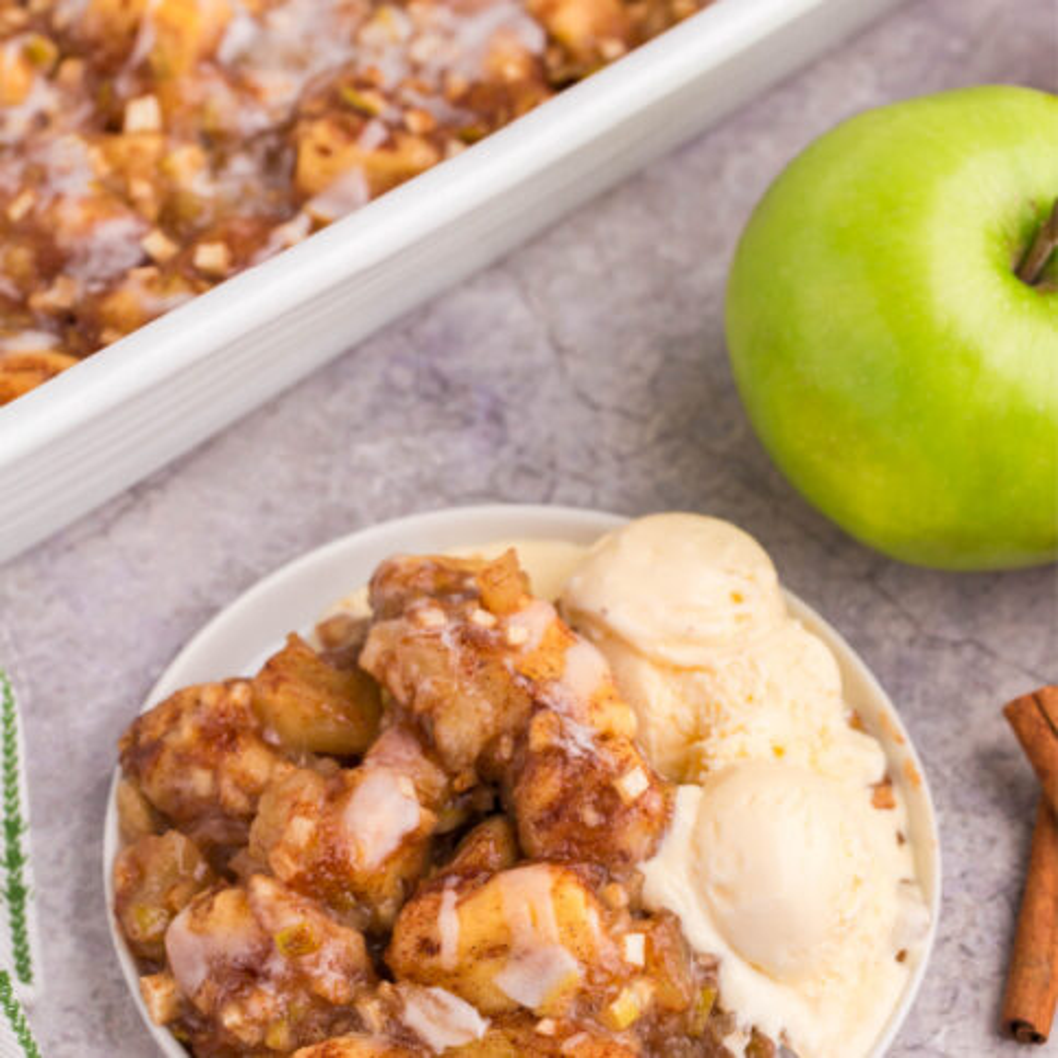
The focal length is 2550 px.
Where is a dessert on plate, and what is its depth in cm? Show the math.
Position in the image: (521, 825)
Edge pixels: (121, 851), (895, 798)
Size in pixels = √((895 - 121)² + (851 - 798)²) = 776 px
Real size ≈ 13.5 cm
Depth = focal length · real size / size in pixels = 2550 · 13.5 / 776 = 44.4 cm
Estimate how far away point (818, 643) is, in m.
0.475
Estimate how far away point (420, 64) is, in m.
0.504
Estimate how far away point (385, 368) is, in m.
0.534
